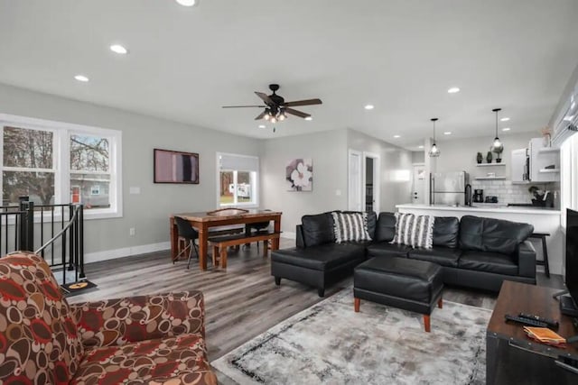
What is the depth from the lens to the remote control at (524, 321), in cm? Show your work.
Edges: (504, 317), (549, 324)
True size across the line of sight ≈ 25.0 cm
Size in the image = √((549 - 504)² + (324 - 317)²) = 46 px
Focal length ≈ 300 px
Distance from the camera = focal length × true size / size in the image = 300 × 25.0 / 46 = 163.0 cm
